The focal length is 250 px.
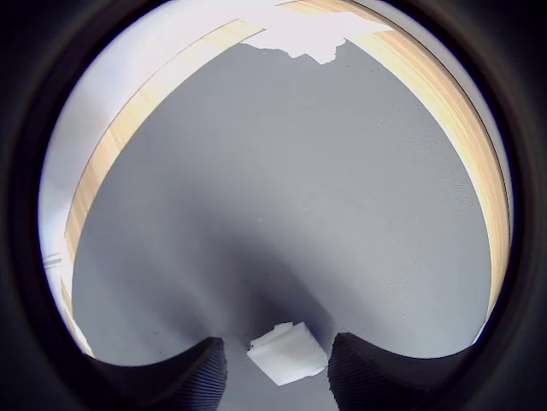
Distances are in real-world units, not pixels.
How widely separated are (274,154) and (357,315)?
0.234 ft

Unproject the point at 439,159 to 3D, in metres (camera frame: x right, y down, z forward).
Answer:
(0.080, -0.026, 0.085)

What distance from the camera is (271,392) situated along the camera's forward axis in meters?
0.084

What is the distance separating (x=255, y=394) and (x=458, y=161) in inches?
6.52

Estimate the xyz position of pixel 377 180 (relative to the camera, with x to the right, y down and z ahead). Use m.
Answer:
(0.039, -0.012, 0.086)

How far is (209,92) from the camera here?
0.089 metres

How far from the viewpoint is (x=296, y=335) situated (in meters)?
0.078

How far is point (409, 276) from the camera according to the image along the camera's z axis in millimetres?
84

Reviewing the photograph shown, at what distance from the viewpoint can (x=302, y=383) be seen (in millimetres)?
84

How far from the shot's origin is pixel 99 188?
9.1 cm

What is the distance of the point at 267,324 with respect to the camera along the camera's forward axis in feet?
0.280

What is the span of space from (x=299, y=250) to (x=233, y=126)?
0.175 feet

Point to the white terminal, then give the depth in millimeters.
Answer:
[288, 351], 76 millimeters

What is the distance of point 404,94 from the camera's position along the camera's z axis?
8.6 cm

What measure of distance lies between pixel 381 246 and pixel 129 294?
0.385ft
